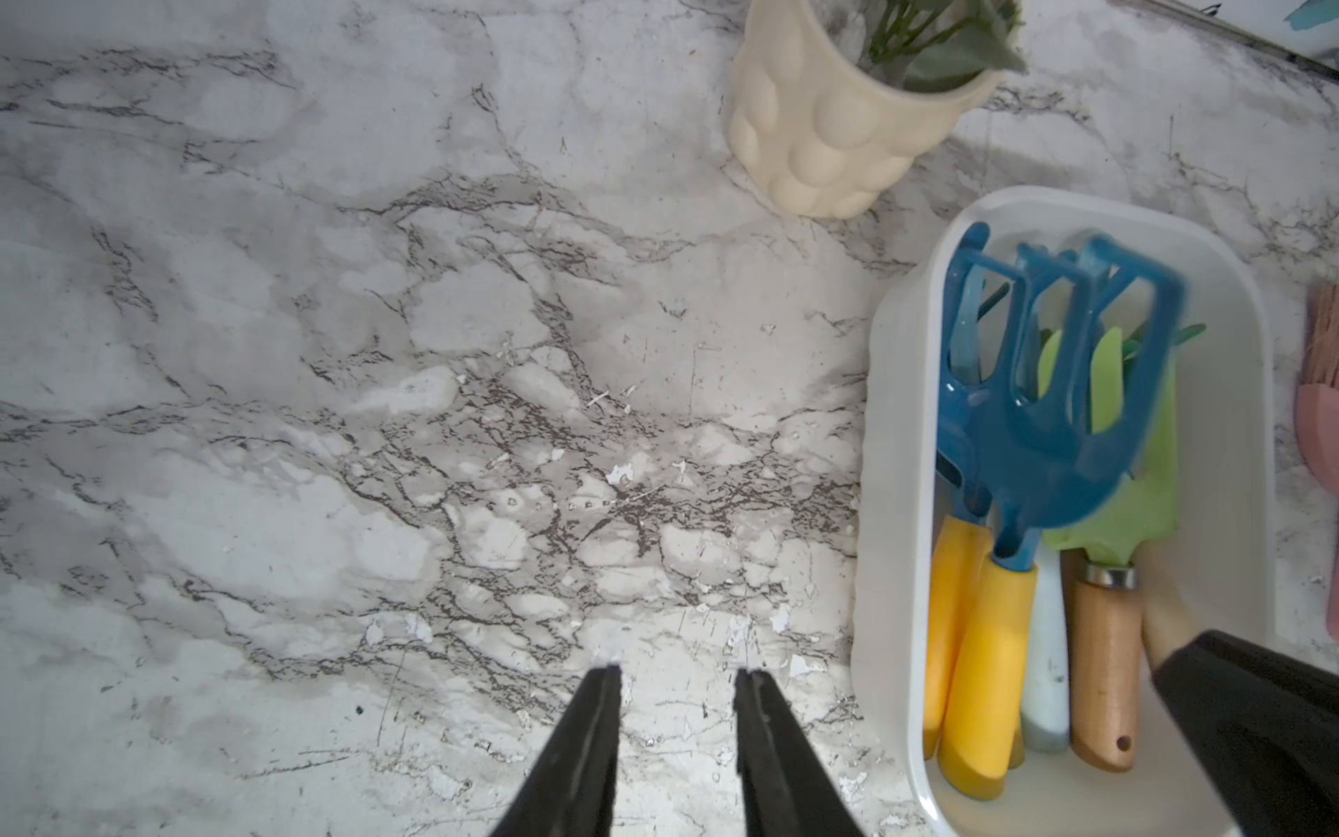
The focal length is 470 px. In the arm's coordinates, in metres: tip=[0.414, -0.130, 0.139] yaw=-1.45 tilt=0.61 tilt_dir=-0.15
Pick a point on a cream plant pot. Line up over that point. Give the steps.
Cream plant pot: at (830, 134)
Going straight down, the gripper lands at: (627, 575)
Offset right in the image ≈ 0.071 m
Offset up in the image ≈ 0.164 m
Image right, in the arm's axes = (cos(yaw), sin(yaw)) = (cos(-1.45), sin(-1.45)) = (0.121, -0.993)
Image up, in the arm's axes = (-sin(yaw), cos(yaw)) = (0.993, 0.121)
Move = offset right × image right + offset up × image up = 0.071 × (0.121, -0.993) + 0.164 × (0.993, 0.121) = (0.171, -0.051) m
New position = tip + move = (0.414, -0.130) + (0.171, -0.051) = (0.585, -0.181) m
Distance to move = √(0.171² + (-0.051)²) = 0.178 m
Lined up before moving (within 0.02 m)? 0.178 ≥ 0.02, so no
